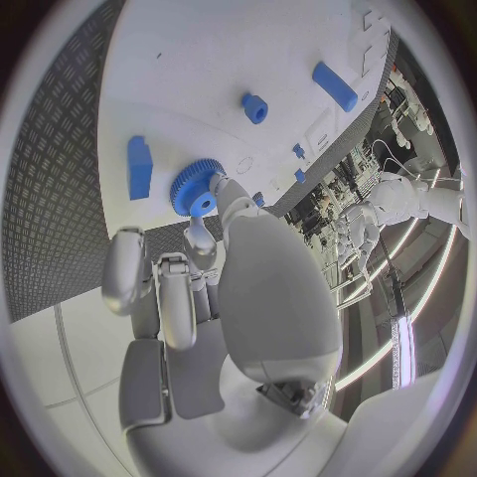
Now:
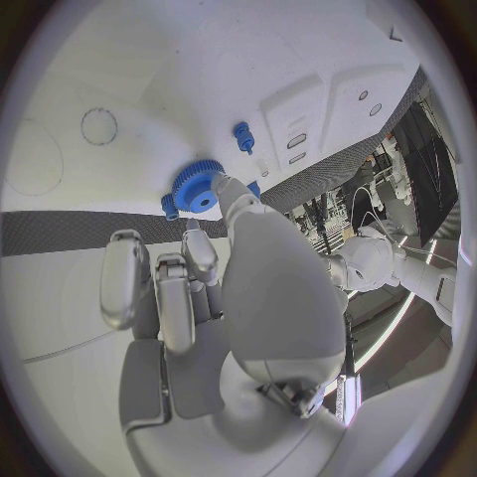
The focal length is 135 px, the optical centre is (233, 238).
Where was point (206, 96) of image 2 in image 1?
[285, 142]
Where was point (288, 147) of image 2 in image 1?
[318, 144]
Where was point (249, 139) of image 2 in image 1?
[302, 152]
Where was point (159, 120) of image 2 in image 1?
[267, 157]
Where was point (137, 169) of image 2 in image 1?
[249, 182]
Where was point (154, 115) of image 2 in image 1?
[265, 155]
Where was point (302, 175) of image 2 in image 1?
[327, 152]
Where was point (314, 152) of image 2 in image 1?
[333, 136]
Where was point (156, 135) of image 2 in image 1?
[263, 163]
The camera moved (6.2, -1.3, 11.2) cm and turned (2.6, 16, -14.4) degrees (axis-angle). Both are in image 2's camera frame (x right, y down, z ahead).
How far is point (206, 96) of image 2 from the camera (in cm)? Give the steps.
In image 1: (285, 142)
Lens distortion: too large to triangulate
Depth by eye ~ 6.4 cm
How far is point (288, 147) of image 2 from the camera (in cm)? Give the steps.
In image 1: (318, 144)
Lens distortion: too large to triangulate
Depth by eye ~ 13.2 cm
